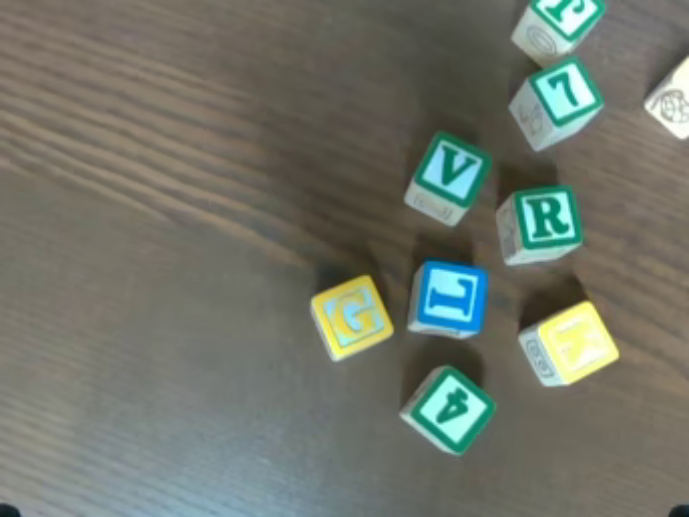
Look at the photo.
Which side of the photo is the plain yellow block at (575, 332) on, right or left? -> right
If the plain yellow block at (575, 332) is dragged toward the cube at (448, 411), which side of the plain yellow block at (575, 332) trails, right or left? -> right
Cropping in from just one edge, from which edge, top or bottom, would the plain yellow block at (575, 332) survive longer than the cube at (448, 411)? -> bottom
